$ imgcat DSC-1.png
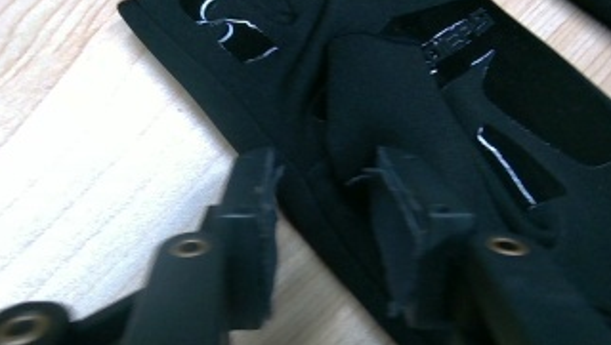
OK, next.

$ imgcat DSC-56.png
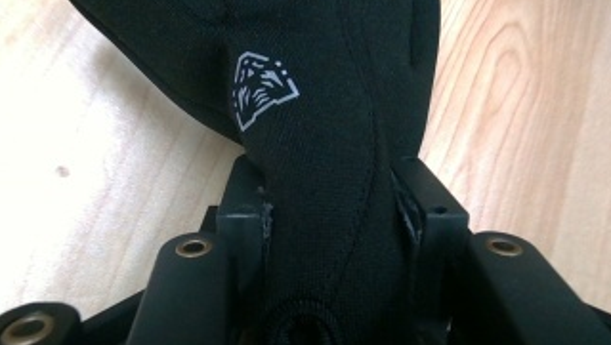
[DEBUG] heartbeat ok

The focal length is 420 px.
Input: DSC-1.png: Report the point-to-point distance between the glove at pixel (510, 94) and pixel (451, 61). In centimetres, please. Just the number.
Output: 2.0
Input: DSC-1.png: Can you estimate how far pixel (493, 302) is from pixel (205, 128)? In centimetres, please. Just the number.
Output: 8.2
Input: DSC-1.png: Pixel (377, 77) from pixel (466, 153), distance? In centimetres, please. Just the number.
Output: 3.3
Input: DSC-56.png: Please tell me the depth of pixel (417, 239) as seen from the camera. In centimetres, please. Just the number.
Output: 8.1
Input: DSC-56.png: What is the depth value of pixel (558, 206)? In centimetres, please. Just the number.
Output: 15.1
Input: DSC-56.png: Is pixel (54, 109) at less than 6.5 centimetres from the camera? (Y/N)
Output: N
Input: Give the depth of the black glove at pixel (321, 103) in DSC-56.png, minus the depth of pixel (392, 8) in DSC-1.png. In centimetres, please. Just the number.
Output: -4.4
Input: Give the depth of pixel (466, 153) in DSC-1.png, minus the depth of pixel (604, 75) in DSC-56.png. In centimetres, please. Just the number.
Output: -6.1
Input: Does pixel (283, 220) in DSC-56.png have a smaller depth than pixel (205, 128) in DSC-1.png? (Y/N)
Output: Y
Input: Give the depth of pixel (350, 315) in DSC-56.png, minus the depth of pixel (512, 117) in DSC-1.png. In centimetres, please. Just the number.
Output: -4.5
